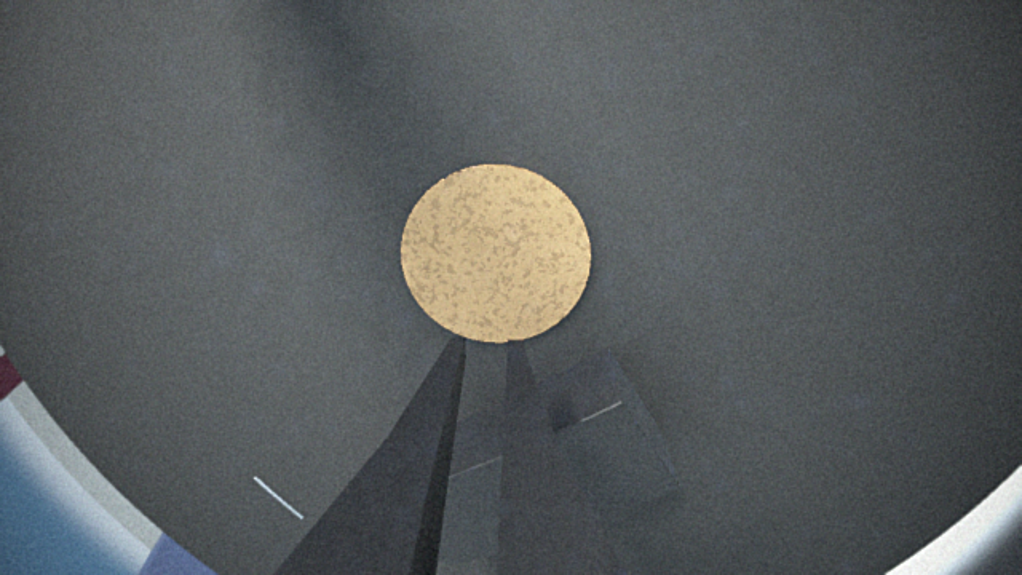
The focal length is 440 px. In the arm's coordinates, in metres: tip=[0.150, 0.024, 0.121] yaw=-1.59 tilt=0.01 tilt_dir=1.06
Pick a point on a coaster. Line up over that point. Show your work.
Coaster: at (495, 253)
Where the gripper would land: (495, 287)
Error right in the image: about 0.000 m
Error up in the image: about 0.018 m
Image right, in the arm's axes = (cos(yaw), sin(yaw)) = (cos(-1.59), sin(-1.59)) = (-0.019, -1.000)
Image up, in the arm's axes = (-sin(yaw), cos(yaw)) = (1.000, -0.019)
Move = error right * image right + error up * image up = 0.000 * (-0.019, -1.000) + 0.018 * (1.000, -0.019) = (0.018, 0.000) m
New position = tip + move = (0.150, 0.024) + (0.018, 0.000) = (0.168, 0.024) m
Length of the move = sqrt(0.018^2 + 0.000^2) = 0.018 m
Lined up before the move (within 0.02 m)? 0.018 < 0.02, so yes
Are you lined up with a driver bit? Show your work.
Driver bit: at (278, 497)
Where the gripper would land: (495, 287)
Error right in the image: about -0.184 m
Error up in the image: about -0.202 m
Image right, in the arm's axes = (cos(yaw), sin(yaw)) = (cos(-1.59), sin(-1.59)) = (-0.019, -1.000)
Image up, in the arm's axes = (-sin(yaw), cos(yaw)) = (1.000, -0.019)
Move = error right * image right + error up * image up = -0.184 * (-0.019, -1.000) + (-0.202) * (1.000, -0.019) = (-0.199, 0.188) m
New position = tip + move = (0.150, 0.024) + (-0.199, 0.188) = (-0.049, 0.212) m
Length of the move = sqrt((-0.199)^2 + 0.188^2) = 0.274 m
Lined up (within 0.02 m)? 0.274 >= 0.02, so no
